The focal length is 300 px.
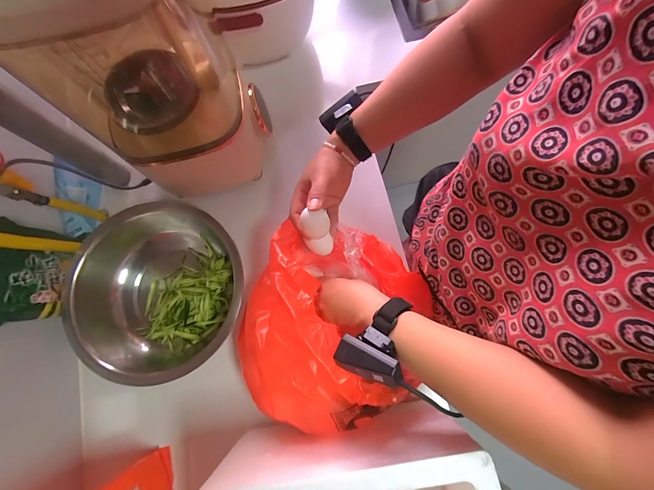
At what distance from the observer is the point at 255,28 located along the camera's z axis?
0.541 metres

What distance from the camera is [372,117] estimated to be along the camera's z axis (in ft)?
1.412

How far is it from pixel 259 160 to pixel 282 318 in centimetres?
33.3

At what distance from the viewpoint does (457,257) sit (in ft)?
1.145

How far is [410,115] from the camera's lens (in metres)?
0.426

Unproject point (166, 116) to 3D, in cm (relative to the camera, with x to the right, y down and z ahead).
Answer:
(-22.7, -18.2, 42.7)

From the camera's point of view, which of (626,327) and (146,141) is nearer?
(626,327)

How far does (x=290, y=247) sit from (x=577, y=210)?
393mm

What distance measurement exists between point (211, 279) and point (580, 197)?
49.9cm

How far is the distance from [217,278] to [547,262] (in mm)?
468

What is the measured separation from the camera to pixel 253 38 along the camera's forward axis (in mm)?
564

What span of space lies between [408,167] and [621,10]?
84.5 cm

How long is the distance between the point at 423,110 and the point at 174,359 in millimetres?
535

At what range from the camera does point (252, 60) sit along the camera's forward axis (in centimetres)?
62.8

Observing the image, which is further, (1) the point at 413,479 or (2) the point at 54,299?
(2) the point at 54,299

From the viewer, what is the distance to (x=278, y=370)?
379mm

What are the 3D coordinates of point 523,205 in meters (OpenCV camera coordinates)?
(0.168, -0.034, 0.259)

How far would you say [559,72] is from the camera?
0.220 meters

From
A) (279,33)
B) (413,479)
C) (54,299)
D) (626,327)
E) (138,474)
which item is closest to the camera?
(626,327)

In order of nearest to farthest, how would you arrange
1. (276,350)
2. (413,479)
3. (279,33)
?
(413,479)
(276,350)
(279,33)

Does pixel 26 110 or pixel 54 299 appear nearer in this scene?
pixel 26 110

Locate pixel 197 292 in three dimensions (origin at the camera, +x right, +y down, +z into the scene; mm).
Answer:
(-222, 81, 515)

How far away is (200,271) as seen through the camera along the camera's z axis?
56.2 cm
